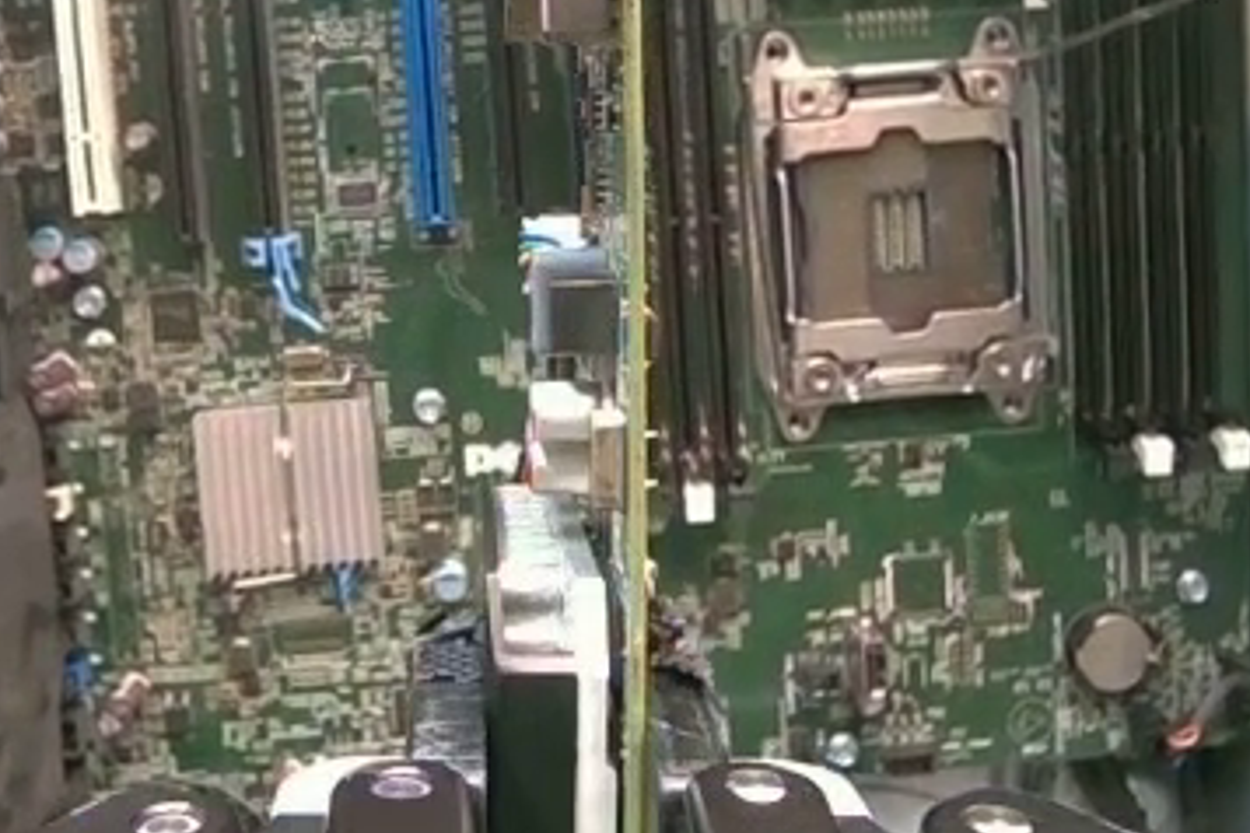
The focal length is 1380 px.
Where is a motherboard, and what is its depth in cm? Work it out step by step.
Position in the image: (947, 120)
Opposite edges: (28, 324), (1239, 117)
Span in the image = sqrt((1239 - 28)^2 + (324 - 117)^2) = 1229 px
Actual span: about 31.0 cm
Distance from the camera = focal length * actual span / span in the image = 1380 * 31.0 / 1229 = 34.8 cm
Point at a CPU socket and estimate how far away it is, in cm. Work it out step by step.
Position in the image: (898, 257)
Opposite edges: (887, 64), (908, 396)
Span in the image = sqrt((908 - 887)^2 + (396 - 64)^2) = 333 px
Actual span: about 8.3 cm
Distance from the camera = focal length * actual span / span in the image = 1380 * 8.3 / 333 = 34.4 cm
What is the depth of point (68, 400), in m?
0.342
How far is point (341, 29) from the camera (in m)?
0.341
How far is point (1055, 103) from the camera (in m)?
0.346
